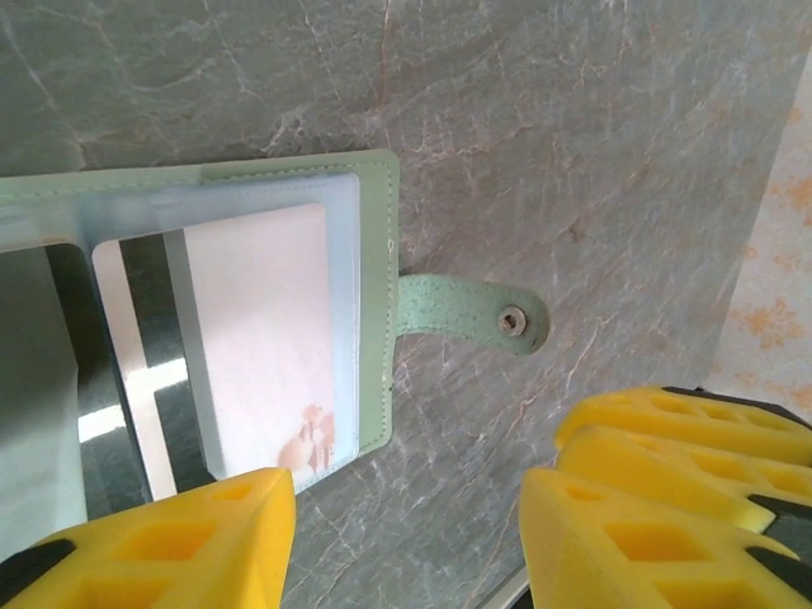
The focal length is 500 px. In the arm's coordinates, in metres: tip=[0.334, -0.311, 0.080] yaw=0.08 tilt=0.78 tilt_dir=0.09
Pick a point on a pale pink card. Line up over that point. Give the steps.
Pale pink card: at (260, 338)
Spot straight below the gripper: (254, 375)
Offset right in the picture: about 0.004 m
Offset up in the picture: about 0.009 m
Picture right, in the arm's axes = (cos(yaw), sin(yaw)) = (cos(0.08), sin(0.08)) = (0.997, 0.080)
Picture up, in the arm's axes = (-sin(yaw), cos(yaw)) = (-0.080, 0.997)
Move = offset right * picture right + offset up * picture up = 0.004 * (0.997, 0.080) + 0.009 * (-0.080, 0.997) = (0.003, 0.009) m
Goal = tip + move = (0.334, -0.311) + (0.003, 0.009) = (0.337, -0.302) m
Distance to move = sqrt(0.003^2 + 0.009^2) = 0.009 m
Lined up already (within 0.02 m)? 0.009 < 0.02, so yes
